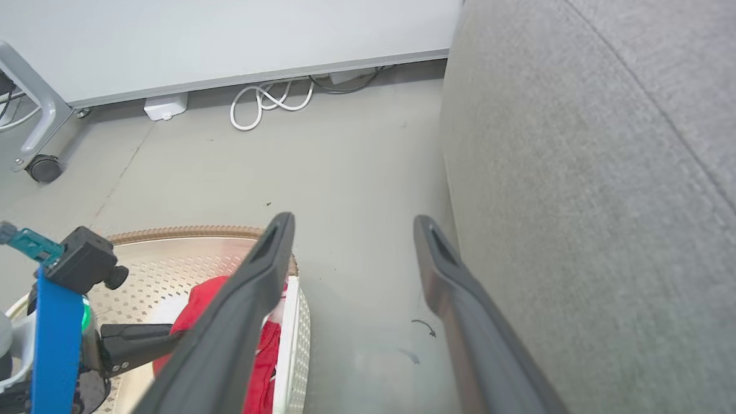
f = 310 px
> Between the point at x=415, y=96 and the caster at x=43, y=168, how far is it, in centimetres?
Approx. 83.5 cm
